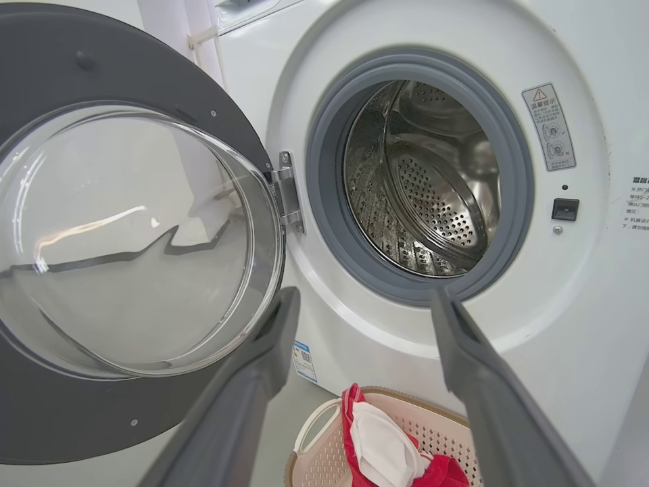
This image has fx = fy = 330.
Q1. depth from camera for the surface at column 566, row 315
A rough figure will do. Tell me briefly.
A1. Depth: 320mm.

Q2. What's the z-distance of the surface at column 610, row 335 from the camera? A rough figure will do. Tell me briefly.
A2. 297mm, roughly.

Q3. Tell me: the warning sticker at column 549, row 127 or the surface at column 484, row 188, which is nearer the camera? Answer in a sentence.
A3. That's the warning sticker at column 549, row 127.

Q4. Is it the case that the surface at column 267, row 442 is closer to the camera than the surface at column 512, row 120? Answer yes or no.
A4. no

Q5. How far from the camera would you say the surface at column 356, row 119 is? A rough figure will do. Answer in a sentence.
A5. I'd estimate 494mm.

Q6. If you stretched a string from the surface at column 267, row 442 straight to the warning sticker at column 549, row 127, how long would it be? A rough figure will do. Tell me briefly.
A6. About 677mm, straight-line.

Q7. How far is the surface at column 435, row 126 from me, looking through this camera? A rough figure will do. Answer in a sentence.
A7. Its depth is about 661mm.

